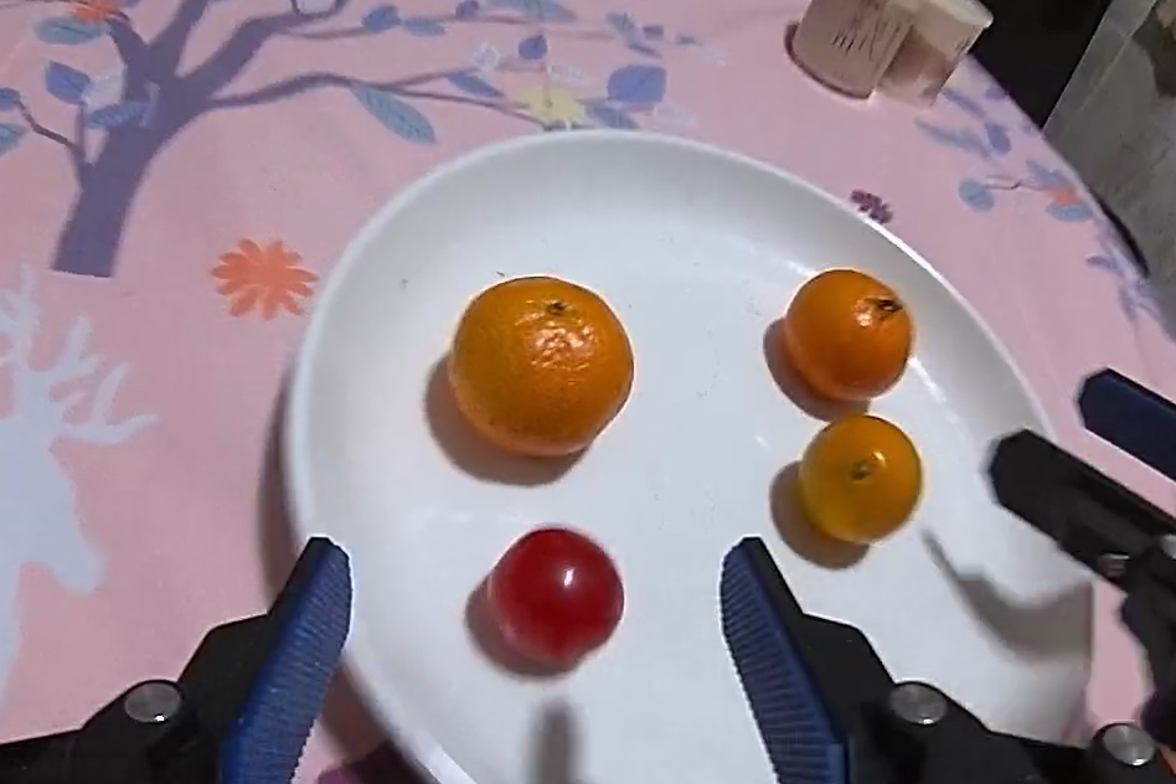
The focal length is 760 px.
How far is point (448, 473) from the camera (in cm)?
19.8
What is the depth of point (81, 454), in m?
0.18
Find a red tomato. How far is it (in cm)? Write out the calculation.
Pixel: (555, 587)
Opposite edges: (517, 539), (591, 650)
Apparent span = √((591 - 517)² + (650 - 539)²) = 133 px
Actual span ≈ 2.9 cm
Depth = focal length · actual span / apparent span = 760 · 2.9 / 133 = 16.6 cm
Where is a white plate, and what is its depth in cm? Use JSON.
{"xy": [623, 772], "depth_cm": 16.0}
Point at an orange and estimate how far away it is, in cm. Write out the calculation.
Pixel: (541, 362)
Opposite edges: (455, 338), (626, 395)
Apparent span = √((626 - 455)² + (395 - 338)²) = 180 px
Actual span ≈ 4.5 cm
Depth = focal length · actual span / apparent span = 760 · 4.5 / 180 = 19.0 cm
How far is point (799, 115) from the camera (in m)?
0.41
